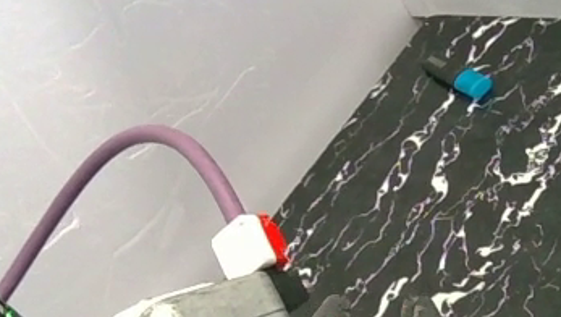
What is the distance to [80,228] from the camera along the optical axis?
2.225ft

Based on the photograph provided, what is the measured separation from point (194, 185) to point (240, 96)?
104 mm

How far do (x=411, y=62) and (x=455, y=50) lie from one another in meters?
0.054

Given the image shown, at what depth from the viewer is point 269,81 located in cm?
78.1

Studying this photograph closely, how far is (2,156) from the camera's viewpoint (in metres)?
0.636

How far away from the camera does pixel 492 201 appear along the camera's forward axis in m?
0.587

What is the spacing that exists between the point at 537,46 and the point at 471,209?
213 millimetres

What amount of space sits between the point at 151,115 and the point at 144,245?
0.126 metres

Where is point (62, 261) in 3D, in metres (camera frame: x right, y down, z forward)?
(-0.192, 0.095, 0.672)

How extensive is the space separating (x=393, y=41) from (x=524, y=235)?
0.379 m

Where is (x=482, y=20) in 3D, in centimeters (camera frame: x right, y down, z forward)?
(22.9, -15.7, 78.5)

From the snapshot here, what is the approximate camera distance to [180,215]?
736 mm

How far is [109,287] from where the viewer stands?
700mm

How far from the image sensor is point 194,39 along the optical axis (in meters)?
0.726

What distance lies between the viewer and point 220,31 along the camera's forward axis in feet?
2.429

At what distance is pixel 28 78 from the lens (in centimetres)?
64.2

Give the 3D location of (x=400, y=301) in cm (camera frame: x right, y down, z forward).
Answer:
(10.0, 11.9, 57.1)

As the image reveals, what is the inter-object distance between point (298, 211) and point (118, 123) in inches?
7.51
